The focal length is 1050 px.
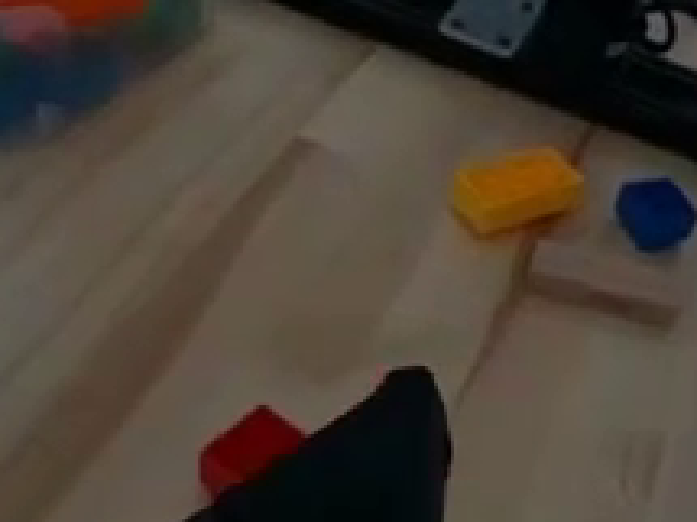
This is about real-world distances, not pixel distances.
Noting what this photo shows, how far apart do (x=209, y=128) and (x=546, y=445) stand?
0.825ft

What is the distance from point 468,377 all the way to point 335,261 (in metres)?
0.09

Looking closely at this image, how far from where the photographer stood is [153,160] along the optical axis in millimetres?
551

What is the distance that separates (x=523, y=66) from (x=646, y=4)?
8.6 cm

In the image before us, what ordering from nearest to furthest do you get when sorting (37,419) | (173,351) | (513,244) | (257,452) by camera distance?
(257,452)
(37,419)
(173,351)
(513,244)

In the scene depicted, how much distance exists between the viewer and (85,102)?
1.845 feet

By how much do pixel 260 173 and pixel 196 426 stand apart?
0.532 ft

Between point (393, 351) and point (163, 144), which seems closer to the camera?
point (393, 351)

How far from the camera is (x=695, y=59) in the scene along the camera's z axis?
0.70 metres

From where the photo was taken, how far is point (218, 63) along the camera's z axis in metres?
0.62

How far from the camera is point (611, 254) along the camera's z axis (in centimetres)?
53.8

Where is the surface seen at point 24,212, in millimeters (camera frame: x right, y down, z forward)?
(-141, -22, 515)

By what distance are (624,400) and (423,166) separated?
179 mm

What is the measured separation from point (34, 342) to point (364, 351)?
13.2cm

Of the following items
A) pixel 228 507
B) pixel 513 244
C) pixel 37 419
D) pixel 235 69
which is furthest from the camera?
pixel 235 69

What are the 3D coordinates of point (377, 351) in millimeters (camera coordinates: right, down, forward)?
(15, 40, 475)

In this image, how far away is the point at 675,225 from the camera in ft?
1.77

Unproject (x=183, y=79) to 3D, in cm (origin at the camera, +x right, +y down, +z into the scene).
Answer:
(-8.6, -9.9, 60.5)

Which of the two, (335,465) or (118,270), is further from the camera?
(118,270)

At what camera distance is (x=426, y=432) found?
3.72 inches

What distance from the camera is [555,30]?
63.0 cm

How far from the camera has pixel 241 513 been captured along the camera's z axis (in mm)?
75

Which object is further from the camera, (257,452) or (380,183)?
(380,183)
